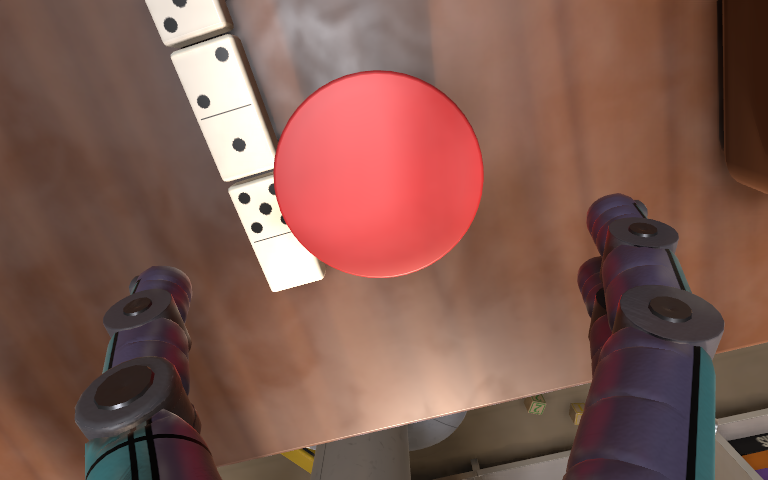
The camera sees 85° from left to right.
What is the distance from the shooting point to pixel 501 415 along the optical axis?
1.169 meters

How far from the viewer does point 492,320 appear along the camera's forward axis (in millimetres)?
211

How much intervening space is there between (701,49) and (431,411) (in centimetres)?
20.7

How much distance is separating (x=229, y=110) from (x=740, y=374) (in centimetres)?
144.6

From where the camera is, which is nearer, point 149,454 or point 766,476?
point 149,454

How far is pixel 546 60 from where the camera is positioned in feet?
0.554

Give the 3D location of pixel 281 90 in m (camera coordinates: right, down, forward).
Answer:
(-0.042, -0.061, 0.173)

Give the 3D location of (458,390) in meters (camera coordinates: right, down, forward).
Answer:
(0.040, 0.081, 0.226)

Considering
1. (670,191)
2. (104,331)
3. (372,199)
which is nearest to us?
(372,199)

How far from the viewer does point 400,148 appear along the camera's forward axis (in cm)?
12.4

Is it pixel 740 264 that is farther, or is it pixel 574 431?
pixel 574 431

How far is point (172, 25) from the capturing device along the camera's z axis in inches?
6.10

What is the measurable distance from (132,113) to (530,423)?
1261 millimetres

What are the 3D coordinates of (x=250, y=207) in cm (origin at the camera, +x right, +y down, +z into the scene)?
(-5.7, -1.4, 17.9)

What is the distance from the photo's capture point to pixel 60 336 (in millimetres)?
215

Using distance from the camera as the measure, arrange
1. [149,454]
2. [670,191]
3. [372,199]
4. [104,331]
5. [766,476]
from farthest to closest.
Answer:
[766,476], [104,331], [670,191], [372,199], [149,454]

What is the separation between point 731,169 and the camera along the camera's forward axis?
0.176m

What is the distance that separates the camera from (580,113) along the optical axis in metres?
0.176

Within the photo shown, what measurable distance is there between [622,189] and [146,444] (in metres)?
0.197

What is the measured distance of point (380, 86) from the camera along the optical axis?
11.8 centimetres

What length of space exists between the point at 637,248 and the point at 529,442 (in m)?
1.328

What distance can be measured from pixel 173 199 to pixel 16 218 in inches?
2.91

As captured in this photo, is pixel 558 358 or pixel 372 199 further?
pixel 558 358
